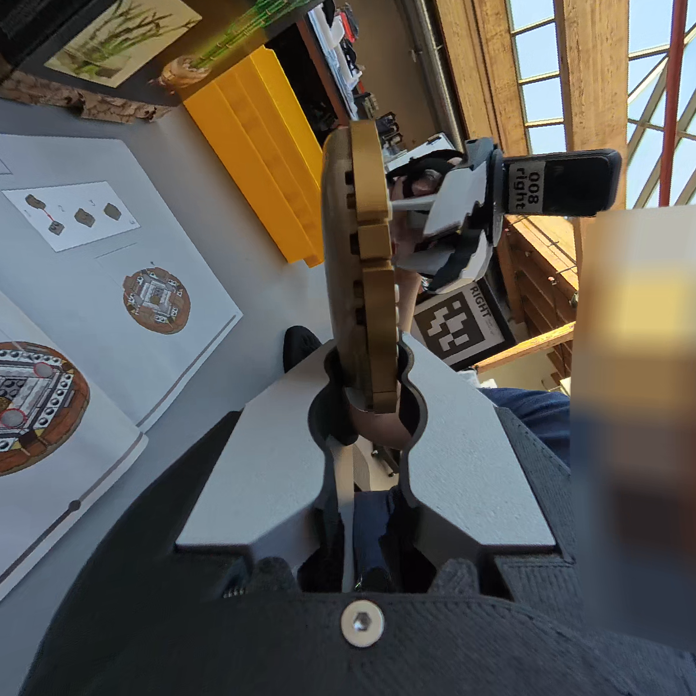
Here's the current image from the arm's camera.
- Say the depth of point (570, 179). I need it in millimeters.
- Approx. 274 mm.
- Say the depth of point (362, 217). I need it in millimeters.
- Approx. 92 mm.
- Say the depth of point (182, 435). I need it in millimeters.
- Approx. 261 mm.
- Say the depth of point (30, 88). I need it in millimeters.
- Approx. 251 mm.
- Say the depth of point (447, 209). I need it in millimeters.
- Approx. 212 mm.
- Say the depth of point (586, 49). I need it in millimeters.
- Approx. 3557 mm.
